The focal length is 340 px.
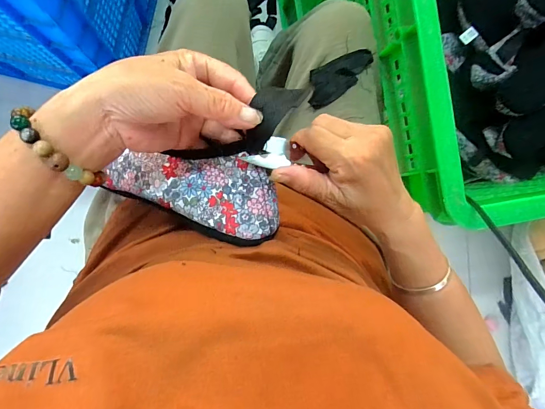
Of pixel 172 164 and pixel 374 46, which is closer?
pixel 172 164

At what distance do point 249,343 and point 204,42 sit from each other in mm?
336

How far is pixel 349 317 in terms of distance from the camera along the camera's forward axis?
20.4 cm

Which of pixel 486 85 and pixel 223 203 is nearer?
pixel 223 203

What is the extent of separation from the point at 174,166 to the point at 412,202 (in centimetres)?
20.1

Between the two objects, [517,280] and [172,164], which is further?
[517,280]

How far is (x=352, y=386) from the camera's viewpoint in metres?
0.181

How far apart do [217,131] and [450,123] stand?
231 mm

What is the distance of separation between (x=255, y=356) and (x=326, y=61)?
1.135 ft

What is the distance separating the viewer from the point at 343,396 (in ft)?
0.582

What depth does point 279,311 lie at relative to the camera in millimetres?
198

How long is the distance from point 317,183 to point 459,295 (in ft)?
0.577

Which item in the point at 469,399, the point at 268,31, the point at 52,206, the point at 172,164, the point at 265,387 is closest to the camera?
the point at 265,387

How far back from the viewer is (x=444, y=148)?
33.8 cm

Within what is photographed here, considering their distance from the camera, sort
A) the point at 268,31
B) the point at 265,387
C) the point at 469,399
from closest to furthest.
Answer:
the point at 265,387
the point at 469,399
the point at 268,31

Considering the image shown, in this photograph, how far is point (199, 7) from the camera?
378 mm

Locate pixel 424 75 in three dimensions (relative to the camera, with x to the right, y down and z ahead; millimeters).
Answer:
(154, -131, 341)

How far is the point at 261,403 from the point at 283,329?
0.038 metres

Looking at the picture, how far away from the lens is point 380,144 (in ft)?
0.834

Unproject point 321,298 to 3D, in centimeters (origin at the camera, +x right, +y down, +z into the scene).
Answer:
(3.0, 5.7, 20.9)

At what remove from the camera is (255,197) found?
0.851ft

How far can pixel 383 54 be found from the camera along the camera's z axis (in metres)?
0.418

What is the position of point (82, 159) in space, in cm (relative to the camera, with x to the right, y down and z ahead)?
(-12.2, -2.9, 21.3)
